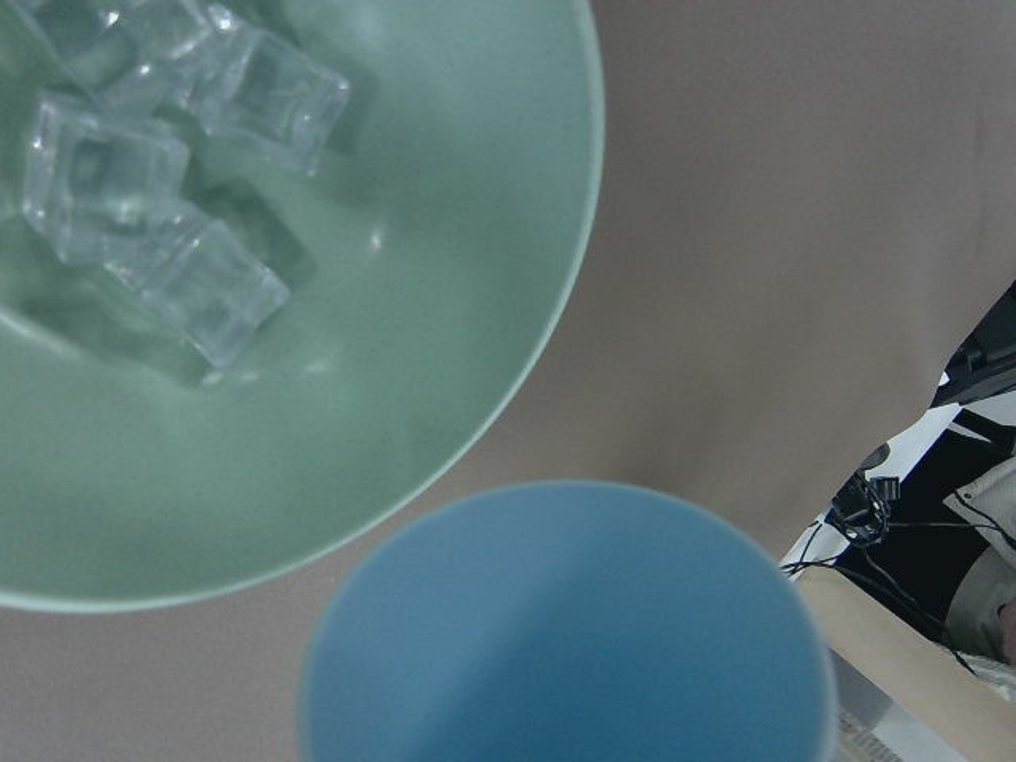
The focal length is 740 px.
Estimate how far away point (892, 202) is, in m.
0.37
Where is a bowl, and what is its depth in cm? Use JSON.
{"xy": [445, 286], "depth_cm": 17.3}
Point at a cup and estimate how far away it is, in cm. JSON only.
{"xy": [573, 635], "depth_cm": 14.7}
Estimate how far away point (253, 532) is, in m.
0.15
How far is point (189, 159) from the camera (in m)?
0.15
